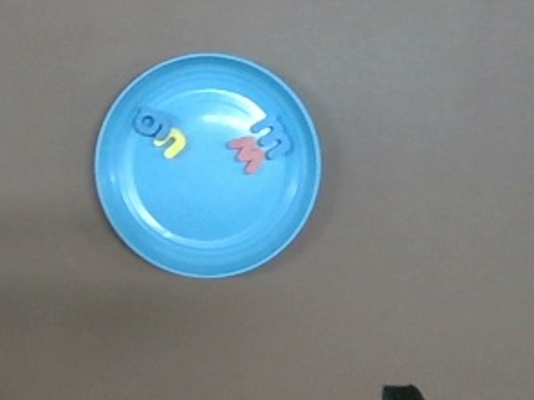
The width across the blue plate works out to 19.8 centimeters.
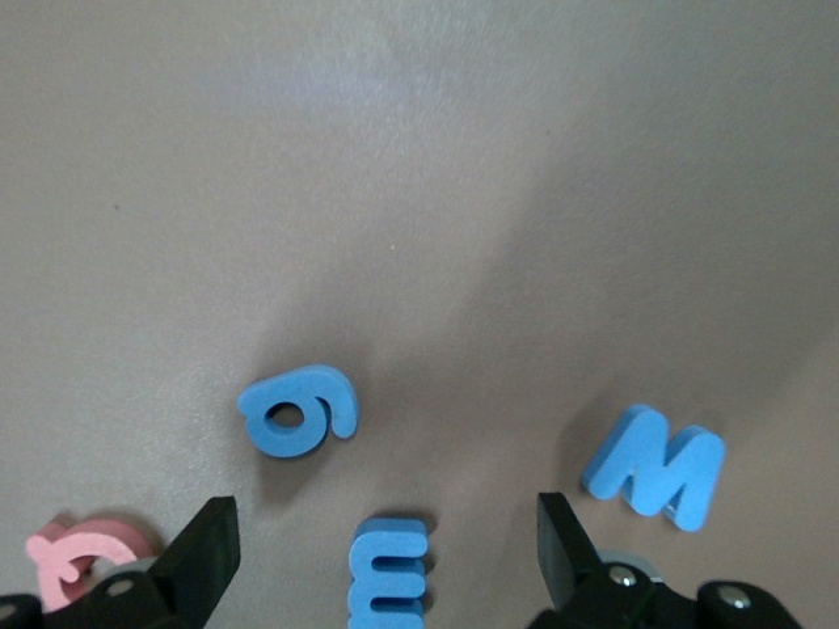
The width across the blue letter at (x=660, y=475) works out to 3.6 centimeters.
